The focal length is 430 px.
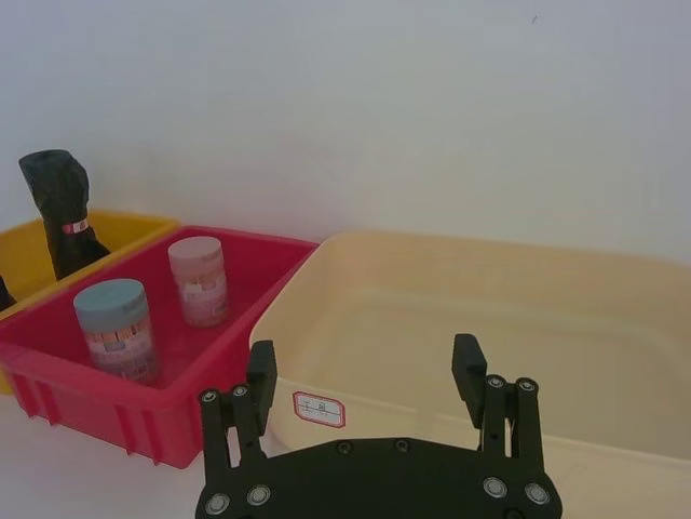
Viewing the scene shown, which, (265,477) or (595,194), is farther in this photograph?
(595,194)

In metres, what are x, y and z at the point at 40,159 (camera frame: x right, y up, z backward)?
(-0.293, 0.096, -0.401)

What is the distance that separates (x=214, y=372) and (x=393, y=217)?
0.815 feet

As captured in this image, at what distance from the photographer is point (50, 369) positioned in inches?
10.75

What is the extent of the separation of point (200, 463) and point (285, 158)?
0.303 metres

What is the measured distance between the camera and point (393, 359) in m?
0.381

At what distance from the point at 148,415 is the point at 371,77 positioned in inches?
13.13

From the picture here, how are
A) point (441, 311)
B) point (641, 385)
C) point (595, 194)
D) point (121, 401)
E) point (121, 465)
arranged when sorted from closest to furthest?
point (121, 401) < point (121, 465) < point (641, 385) < point (595, 194) < point (441, 311)

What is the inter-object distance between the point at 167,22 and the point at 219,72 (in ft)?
0.231

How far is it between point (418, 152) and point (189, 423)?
0.307 meters

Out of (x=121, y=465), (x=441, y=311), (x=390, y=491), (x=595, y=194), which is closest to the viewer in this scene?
(x=390, y=491)

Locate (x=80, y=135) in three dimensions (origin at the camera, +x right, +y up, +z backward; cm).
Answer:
(-32.8, 15.2, -51.6)

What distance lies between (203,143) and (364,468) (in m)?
0.443

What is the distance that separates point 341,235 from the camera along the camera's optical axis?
0.444 m

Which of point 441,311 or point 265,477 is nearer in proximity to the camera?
point 265,477

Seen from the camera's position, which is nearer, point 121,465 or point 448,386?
point 121,465

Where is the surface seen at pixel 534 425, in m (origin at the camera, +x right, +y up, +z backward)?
(0.059, -0.052, -0.132)

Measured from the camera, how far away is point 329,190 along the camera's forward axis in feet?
1.510

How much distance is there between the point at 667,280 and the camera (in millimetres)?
389

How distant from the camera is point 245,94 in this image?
439 mm

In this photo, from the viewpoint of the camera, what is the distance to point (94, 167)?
20.85 inches

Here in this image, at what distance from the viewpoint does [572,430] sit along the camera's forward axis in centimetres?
30.6

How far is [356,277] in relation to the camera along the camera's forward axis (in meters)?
0.461
